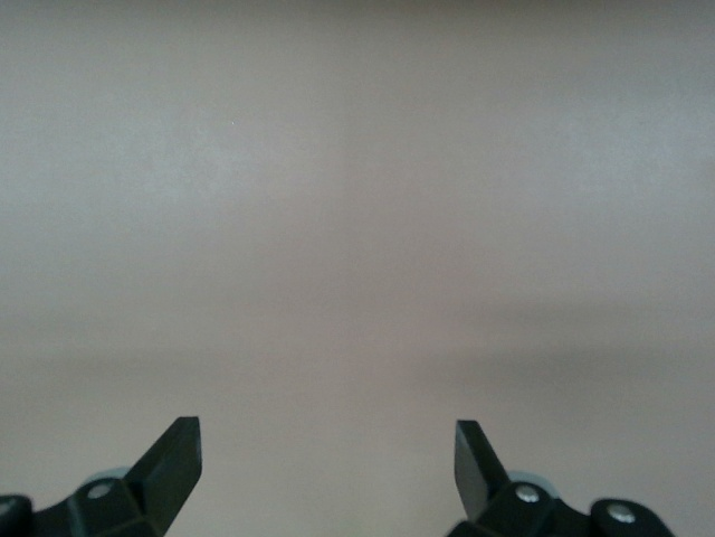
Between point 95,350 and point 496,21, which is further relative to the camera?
point 95,350

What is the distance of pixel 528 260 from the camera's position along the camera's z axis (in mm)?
584

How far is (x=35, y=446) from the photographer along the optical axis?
0.637 metres

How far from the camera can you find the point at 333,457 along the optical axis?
0.630 metres

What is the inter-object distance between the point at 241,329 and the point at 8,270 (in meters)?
0.338

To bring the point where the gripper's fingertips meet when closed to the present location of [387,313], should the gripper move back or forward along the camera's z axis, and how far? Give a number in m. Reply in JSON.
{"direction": "forward", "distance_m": 0.437}

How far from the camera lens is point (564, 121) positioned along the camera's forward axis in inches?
21.90

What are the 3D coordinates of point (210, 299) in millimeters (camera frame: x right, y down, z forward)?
(-209, 40, 602)

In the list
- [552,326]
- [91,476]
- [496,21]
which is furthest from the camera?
[91,476]

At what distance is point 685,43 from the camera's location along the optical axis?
1.768 feet

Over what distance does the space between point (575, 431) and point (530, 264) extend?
25.4 cm

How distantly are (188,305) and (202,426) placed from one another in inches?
7.07

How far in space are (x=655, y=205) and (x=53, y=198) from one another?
812 millimetres

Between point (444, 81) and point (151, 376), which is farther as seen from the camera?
point (151, 376)

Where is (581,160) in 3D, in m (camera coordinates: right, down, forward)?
(0.290, -0.144, 0.563)

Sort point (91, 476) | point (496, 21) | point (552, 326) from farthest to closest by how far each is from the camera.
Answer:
point (91, 476)
point (552, 326)
point (496, 21)

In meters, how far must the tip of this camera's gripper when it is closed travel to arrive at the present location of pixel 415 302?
0.442

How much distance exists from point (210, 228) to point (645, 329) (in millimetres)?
614

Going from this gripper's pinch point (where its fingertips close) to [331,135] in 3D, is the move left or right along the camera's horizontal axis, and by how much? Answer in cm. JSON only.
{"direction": "left", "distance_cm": 2.7}

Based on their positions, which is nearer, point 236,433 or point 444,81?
point 444,81

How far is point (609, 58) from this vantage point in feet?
1.784

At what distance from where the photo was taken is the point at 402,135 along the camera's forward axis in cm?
56.3

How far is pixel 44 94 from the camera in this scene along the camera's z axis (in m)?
0.565

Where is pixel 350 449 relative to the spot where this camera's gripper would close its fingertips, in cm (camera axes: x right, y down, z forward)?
(-0.4, 20.1, 46.4)

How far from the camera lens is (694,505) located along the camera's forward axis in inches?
24.74

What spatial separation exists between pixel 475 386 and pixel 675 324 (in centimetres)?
28.7

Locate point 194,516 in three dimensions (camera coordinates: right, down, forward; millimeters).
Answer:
(-249, 370, 645)
